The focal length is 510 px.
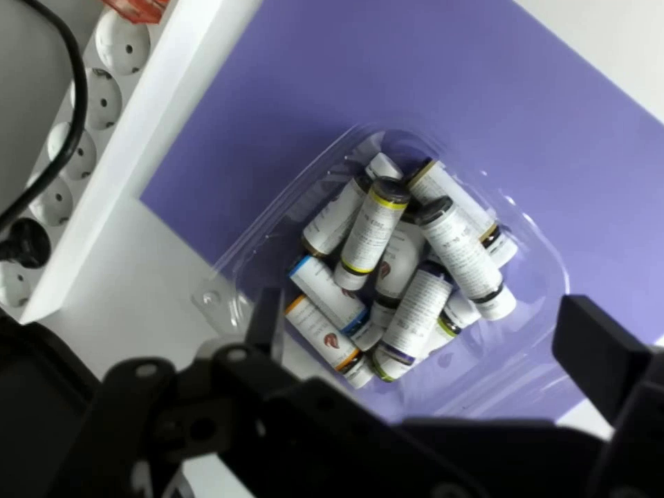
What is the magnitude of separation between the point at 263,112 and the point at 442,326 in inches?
7.43

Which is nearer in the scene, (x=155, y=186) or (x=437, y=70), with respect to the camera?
(x=437, y=70)

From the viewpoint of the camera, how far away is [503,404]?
1.156 ft

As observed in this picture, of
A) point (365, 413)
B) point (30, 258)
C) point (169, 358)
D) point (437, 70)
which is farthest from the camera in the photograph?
point (169, 358)

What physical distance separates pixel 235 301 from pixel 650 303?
281mm

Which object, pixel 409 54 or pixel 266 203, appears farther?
pixel 266 203

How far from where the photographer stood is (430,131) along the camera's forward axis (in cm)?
32.3

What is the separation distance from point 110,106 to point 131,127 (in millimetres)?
19

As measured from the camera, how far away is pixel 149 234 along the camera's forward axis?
0.400 metres

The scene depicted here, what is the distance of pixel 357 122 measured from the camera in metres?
0.334

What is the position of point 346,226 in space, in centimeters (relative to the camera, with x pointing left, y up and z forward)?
(-0.9, 1.5, 32.9)

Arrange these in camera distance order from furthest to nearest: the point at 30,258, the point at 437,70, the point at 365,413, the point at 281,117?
the point at 30,258 > the point at 281,117 > the point at 437,70 > the point at 365,413

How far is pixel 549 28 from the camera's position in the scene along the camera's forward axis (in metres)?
0.292

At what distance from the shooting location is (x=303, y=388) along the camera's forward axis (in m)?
0.096

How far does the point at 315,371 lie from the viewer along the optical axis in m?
0.385

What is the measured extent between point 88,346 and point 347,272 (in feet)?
0.857

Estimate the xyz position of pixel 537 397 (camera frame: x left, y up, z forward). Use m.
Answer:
(-0.139, -0.101, 0.345)

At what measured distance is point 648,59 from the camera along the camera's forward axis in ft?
0.927

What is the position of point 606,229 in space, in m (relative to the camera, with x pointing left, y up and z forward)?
(-0.166, 0.012, 0.309)

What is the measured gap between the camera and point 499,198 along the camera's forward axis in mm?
321

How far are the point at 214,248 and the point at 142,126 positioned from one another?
0.101 meters

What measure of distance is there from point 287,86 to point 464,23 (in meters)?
0.118

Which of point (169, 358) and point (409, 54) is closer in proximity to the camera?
point (409, 54)
